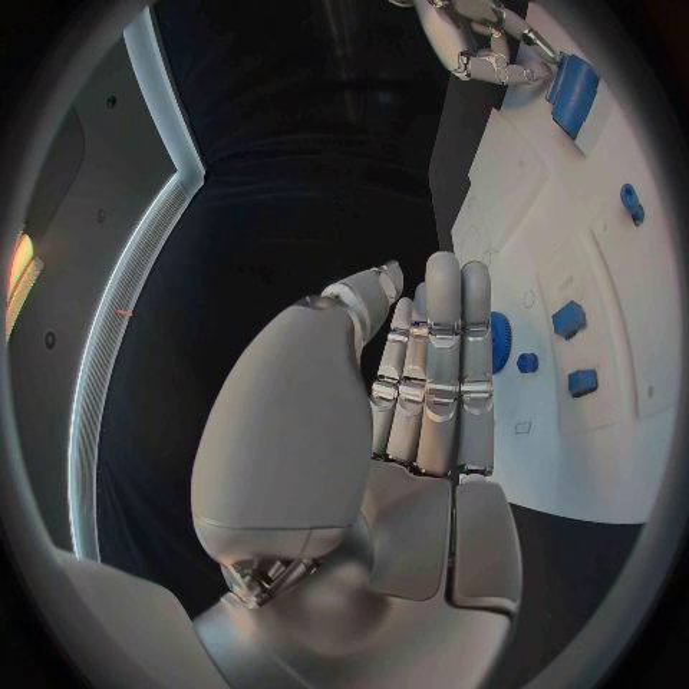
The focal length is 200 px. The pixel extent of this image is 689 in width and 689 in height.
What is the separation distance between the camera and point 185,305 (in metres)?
0.733

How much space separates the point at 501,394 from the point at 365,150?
1.110 meters

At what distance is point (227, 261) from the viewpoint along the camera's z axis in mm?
772

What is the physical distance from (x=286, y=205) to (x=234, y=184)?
0.464 metres

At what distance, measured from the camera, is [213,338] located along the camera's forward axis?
690 mm

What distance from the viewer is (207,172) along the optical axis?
0.973 metres

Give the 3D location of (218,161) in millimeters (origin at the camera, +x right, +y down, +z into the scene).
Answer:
(-879, -1010, 927)

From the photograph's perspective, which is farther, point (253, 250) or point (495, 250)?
point (253, 250)

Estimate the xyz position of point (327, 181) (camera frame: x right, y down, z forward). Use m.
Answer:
(-0.094, -0.659, 0.844)

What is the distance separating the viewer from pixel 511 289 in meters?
0.163

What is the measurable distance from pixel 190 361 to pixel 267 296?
41.9 centimetres

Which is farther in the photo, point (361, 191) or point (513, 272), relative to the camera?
point (361, 191)

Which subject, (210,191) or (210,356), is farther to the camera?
(210,191)

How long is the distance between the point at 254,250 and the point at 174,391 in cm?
62.2

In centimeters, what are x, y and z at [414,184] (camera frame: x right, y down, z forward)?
(34.5, -65.6, 82.5)

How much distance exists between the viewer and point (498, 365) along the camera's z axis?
171 millimetres

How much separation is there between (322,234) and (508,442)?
821 millimetres

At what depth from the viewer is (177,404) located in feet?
2.059

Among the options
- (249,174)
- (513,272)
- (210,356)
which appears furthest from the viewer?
(249,174)

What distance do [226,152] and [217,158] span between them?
3.21 inches

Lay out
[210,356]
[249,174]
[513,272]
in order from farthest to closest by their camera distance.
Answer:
[249,174] → [210,356] → [513,272]

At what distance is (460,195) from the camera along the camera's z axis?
0.298 m

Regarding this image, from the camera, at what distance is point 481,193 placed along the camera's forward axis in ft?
0.688
